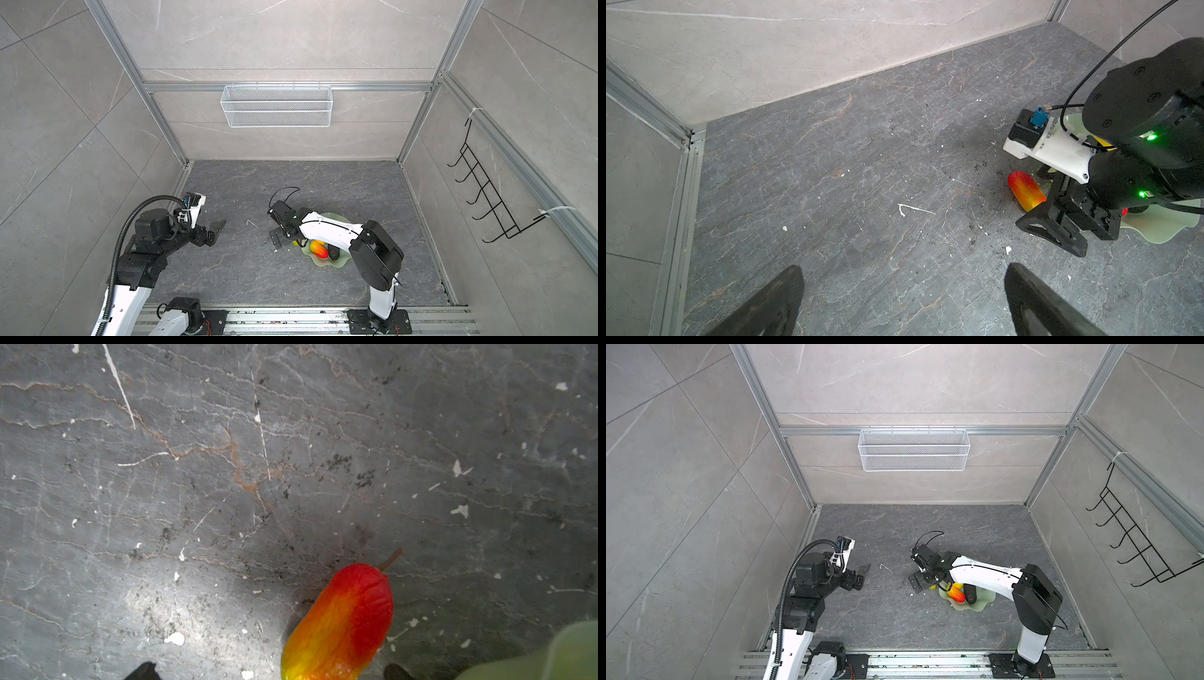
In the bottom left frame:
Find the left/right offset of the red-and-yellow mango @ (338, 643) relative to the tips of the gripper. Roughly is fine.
4 cm to the right
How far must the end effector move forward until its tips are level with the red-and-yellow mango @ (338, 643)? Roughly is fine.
about 2 cm
